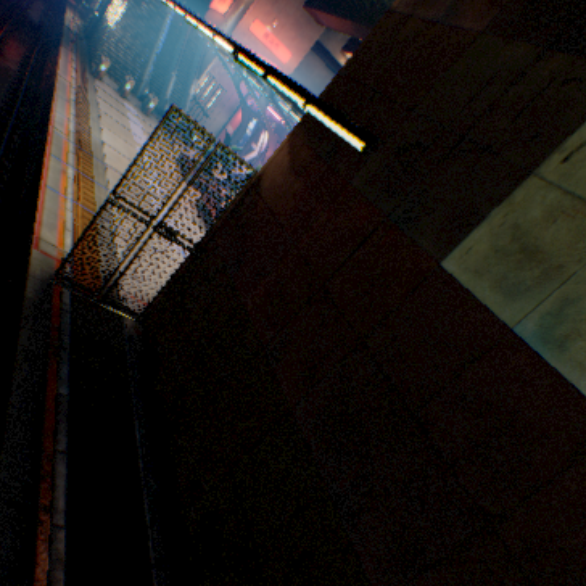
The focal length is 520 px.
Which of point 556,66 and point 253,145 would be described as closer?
point 556,66

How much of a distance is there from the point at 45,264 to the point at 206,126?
39559 mm

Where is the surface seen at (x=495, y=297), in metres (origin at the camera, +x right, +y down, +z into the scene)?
(2.35, 0.07, 6.42)

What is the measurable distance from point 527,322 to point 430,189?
283 cm

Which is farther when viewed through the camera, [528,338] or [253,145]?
[253,145]

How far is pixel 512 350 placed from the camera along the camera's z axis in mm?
5948

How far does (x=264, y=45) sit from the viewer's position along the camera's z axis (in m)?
46.7

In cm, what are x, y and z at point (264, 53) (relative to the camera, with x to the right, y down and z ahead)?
(-279, -2103, 4716)

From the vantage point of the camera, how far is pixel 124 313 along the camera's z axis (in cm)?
1291

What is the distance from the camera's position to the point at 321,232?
948cm

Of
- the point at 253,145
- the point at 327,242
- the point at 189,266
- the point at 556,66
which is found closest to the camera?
the point at 556,66

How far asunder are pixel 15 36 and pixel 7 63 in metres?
8.38

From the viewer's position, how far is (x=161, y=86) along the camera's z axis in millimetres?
44194

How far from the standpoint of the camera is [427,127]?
876cm

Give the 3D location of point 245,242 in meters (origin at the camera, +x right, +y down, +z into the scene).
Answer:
(-1.09, -1.08, 11.27)

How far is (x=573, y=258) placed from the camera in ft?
19.7

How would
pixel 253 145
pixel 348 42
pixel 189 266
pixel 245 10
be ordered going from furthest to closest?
pixel 348 42 → pixel 245 10 → pixel 253 145 → pixel 189 266

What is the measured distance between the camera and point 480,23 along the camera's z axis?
9069 mm

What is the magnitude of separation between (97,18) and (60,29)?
340 cm

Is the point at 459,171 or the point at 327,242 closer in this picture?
the point at 459,171

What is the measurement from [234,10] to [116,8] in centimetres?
1189

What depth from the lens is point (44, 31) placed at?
4051cm

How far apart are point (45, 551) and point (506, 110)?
8761 millimetres
